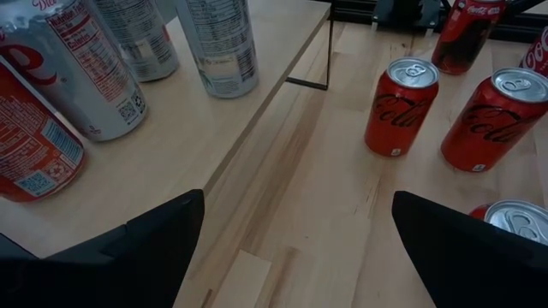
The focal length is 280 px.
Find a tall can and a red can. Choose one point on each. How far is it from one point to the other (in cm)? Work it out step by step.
Tall can: pixel (57, 50), depth ~ 17.9 cm
Red can: pixel (474, 15), depth ~ 40.2 cm
Offset in the image plane ~ 45.5 cm
Depth offset = 40.2 - 17.9 = 22.3 cm
Total distance = sqrt(offset in the image plane**2 + depth offset**2) = sqrt(45.5**2 + 22.3**2) = 50.7 cm
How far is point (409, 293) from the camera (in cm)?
28.5
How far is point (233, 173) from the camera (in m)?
0.394
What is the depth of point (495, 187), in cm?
34.7
